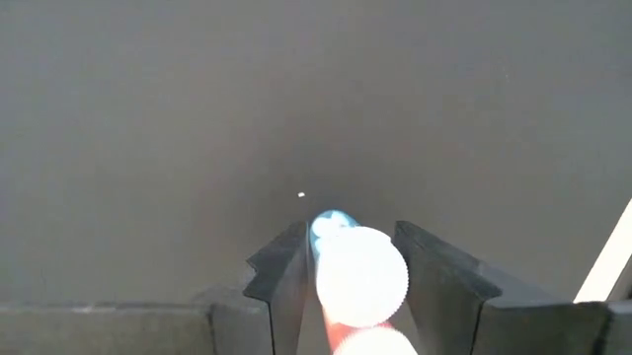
> Can you tell how far pixel (488,20) is from the camera? Give it in m. Number only.
0.155
> Could you estimate how far pixel (17,194) is from the camera? Give it in m. Number only.
0.138
> So how far away from us is pixel (489,153) in this picture? Give it in m. Number only.
0.162
> Could you estimate how far pixel (281,165) is from the camera? Give it in m. Number only.
0.150
> How far is pixel (71,63) from where the picture was taken? Give it in m. Number only.
0.136
